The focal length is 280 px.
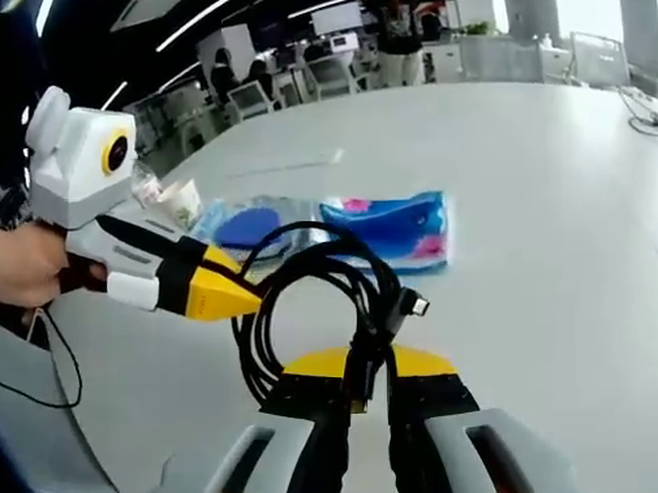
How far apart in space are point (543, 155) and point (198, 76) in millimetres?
5625

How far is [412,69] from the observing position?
214.0 centimetres

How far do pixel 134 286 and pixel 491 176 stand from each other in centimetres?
37.8

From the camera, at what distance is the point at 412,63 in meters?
2.10

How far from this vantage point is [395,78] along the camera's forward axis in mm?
2250

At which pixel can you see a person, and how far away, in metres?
[399,20], 1.795 metres

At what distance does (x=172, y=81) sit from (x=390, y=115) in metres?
5.37

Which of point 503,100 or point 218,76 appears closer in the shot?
point 503,100

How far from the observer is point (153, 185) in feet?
1.28

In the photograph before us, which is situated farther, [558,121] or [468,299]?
[558,121]

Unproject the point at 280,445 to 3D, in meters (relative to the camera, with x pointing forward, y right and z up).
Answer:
(0.051, -0.013, -0.046)

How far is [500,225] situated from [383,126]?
0.39 m

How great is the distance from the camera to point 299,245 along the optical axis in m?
0.28

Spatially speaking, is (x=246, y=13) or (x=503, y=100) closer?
(x=503, y=100)

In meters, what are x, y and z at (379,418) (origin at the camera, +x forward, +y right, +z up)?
(0.152, 0.029, -0.113)

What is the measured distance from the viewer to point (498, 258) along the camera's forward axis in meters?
0.21

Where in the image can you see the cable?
[321,286]

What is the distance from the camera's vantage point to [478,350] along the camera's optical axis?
0.532 ft

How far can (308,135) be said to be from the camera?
631 mm
